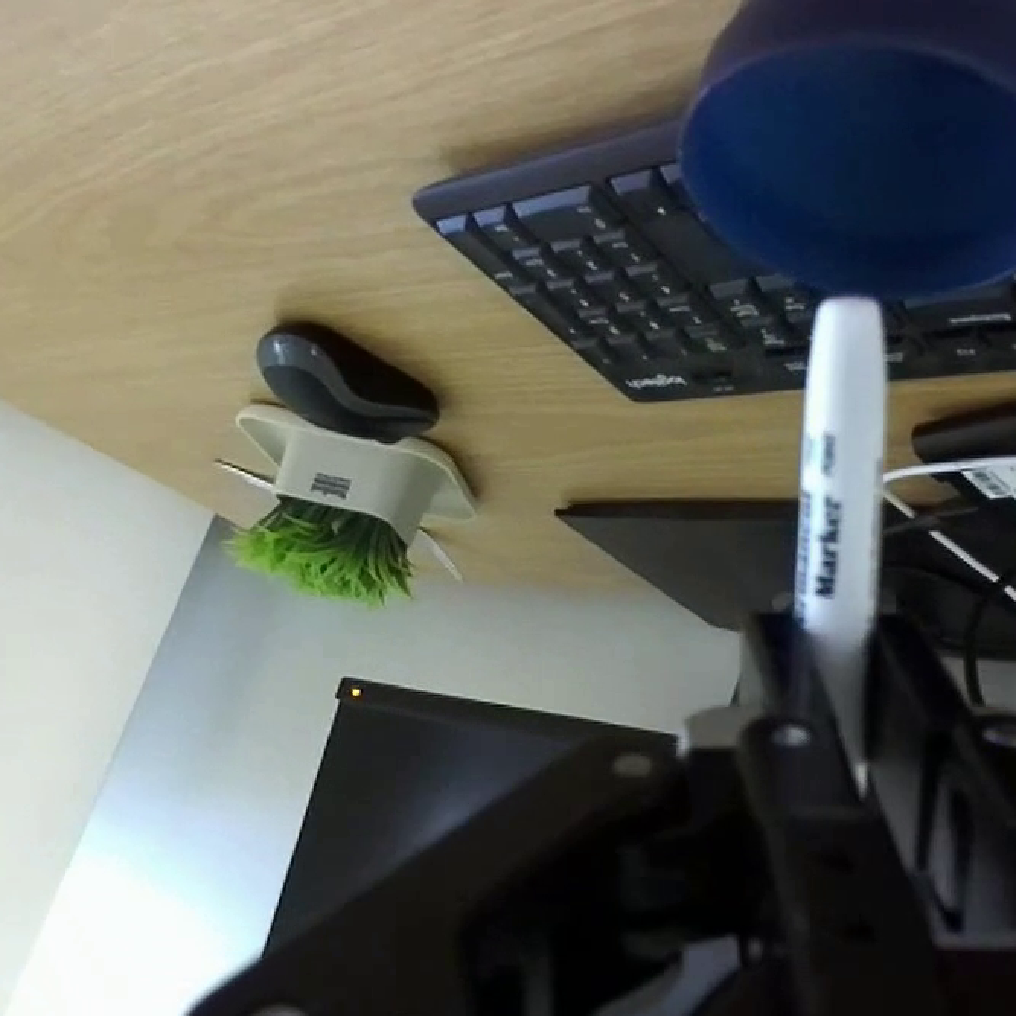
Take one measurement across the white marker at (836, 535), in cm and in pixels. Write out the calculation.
Actual span ≈ 1.2 cm
Edges: (799, 534), (881, 538)
Apparent span = √((881 - 799)² + (538 - 534)²) = 82 px
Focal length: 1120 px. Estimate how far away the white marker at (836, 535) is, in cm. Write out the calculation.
Depth = focal length × actual span / apparent span = 1120 × 1.2 / 82 = 16.4 cm
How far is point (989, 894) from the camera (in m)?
0.117
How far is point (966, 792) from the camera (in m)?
0.123
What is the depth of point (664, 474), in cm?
62.9
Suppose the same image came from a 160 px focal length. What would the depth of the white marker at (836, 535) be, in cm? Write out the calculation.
Depth = focal length × actual span / apparent span = 160 × 1.2 / 82 = 2.3 cm
